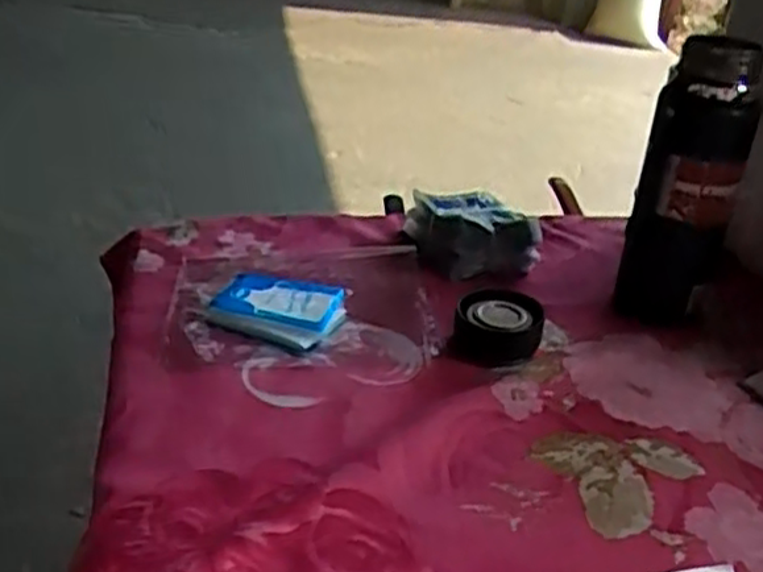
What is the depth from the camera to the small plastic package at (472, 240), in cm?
78.1
